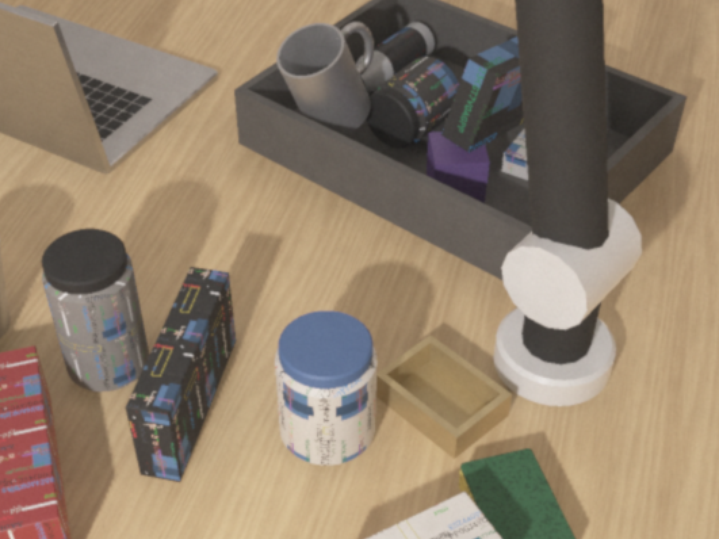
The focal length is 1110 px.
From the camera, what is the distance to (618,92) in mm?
1284

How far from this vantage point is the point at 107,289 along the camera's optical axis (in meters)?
0.942

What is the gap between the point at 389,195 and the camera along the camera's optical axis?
1.178 metres

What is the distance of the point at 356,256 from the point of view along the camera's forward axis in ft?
3.809

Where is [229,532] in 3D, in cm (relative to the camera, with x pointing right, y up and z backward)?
(-10.9, -22.0, -91.2)

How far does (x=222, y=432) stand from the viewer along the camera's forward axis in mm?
989

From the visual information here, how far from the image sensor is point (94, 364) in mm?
989

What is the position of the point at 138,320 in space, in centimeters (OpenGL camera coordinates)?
(-20.1, -4.6, -99.7)

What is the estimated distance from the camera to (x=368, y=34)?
1.230 metres

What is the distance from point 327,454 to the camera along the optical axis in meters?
0.946

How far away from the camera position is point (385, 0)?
140.0cm

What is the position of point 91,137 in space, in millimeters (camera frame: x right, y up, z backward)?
(-295, 146, -1212)
